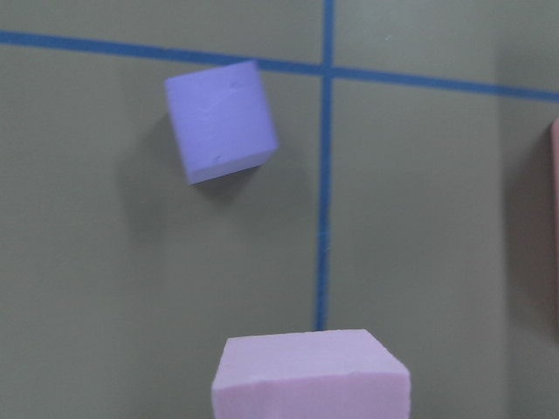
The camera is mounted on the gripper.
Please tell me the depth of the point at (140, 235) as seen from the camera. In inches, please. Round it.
Roughly 12 in.
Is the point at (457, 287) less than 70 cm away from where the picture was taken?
yes
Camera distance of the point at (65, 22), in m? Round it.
That's 0.30 m.
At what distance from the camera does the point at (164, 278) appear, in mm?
The depth is 308 mm.
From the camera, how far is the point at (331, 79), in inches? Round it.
14 in, roughly.
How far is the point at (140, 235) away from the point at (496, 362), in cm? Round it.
Looks like 33 cm.
